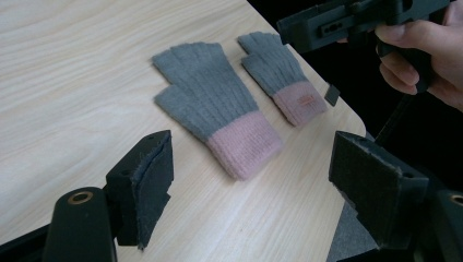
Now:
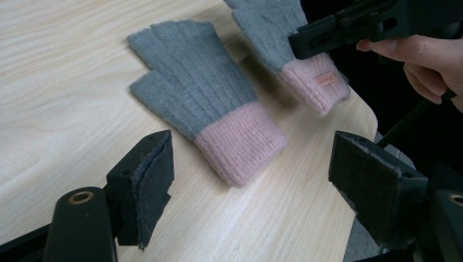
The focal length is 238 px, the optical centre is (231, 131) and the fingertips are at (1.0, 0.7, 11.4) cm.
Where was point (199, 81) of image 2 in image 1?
[210, 93]
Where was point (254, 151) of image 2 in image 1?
[255, 151]
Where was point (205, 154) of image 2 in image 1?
[215, 153]
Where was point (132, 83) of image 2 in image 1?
[156, 95]
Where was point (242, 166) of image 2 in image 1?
[246, 163]
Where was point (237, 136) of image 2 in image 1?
[241, 139]
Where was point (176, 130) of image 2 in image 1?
[191, 133]
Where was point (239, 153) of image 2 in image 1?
[243, 153]
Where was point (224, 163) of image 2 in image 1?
[231, 160]
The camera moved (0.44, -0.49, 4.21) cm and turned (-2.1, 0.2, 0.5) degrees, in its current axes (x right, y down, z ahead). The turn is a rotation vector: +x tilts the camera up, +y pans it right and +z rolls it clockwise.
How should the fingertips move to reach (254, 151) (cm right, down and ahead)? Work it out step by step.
Match in image 1: (255, 151)
Lens distortion: small
Corrected for the turn = (255, 151) rotated by (2.1, -0.2, -0.5) degrees = (254, 142)
Parallax in y = 142 − 151 = -9 px, too small to triangulate
Depth ≈ 19.5 cm
Right of the camera = (x − centre x) × depth / focal length = (254 − 231) × 19.5 / 238 = 1.9 cm
Down from the camera = (y − centre y) × depth / focal length = (151 − 131) × 19.5 / 238 = 1.6 cm
Offset = (right, down, depth) − fingertips = (1.9, 1.6, 19.5) − (1.0, 0.7, 11.4) = (0.9, 0.9, 8.1) cm
Between the fingers? no
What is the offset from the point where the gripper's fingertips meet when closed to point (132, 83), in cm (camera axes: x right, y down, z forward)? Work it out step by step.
Match in image 1: (156, 95)
Lens distortion: small
Corrected for the turn = (156, 95) rotated by (2.1, -0.2, -0.5) degrees = (154, 87)
Parallax in x = 154 − 132 = 22 px
Pixels from centre = 154 − 231 = -77 px
Depth = (focal length × move right − pixels from centre × move ahead) / parallax = (238 × 0.44 − (-77) × 4.21) / 22 = (104.72 − (-324.17)) / 22 = 428.89 / 22 = 19.5 cm
Right of the camera = (x − centre x) × depth / focal length = (132 − 231) × 19.5 / 238 = -8.1 cm
Down from the camera = (y − centre y) × depth / focal length = (83 − 131) × 19.5 / 238 = -3.9 cm
Offset = (right, down, depth) − fingertips = (-8.1, -3.9, 19.5) − (1.0, 0.7, 11.4) = (-9.1, -4.6, 8.1) cm
Between the fingers? no
